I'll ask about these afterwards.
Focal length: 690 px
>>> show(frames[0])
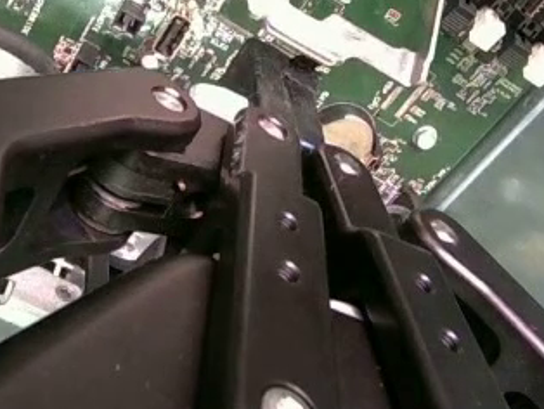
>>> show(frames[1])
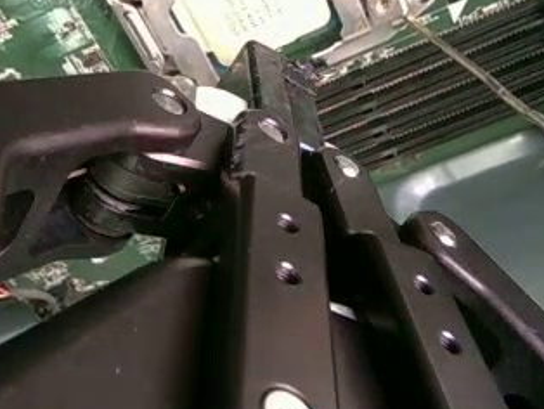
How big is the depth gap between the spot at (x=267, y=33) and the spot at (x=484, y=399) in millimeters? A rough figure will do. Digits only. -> 126
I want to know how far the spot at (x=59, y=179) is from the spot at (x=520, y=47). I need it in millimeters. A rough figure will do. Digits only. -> 174
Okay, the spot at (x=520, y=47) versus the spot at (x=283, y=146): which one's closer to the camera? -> spot at (x=283, y=146)
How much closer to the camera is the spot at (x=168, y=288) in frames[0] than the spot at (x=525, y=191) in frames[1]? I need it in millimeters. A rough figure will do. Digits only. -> 151
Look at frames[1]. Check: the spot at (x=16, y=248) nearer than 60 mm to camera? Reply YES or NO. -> NO
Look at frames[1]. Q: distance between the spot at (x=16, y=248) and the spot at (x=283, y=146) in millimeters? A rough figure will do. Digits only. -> 48
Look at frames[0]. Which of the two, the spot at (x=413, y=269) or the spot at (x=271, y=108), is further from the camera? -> spot at (x=271, y=108)
